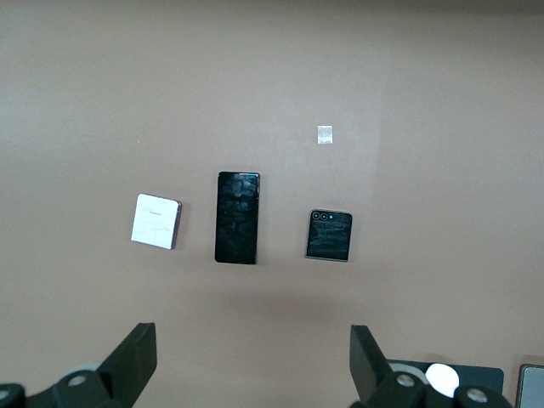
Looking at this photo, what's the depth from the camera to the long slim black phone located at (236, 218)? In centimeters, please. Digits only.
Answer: 56.7
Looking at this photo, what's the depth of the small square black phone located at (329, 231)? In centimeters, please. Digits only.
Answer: 55.5
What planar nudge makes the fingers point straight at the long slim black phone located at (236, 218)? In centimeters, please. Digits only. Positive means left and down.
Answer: [5.5, -0.8]
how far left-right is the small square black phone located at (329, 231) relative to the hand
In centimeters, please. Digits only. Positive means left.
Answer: -10.2
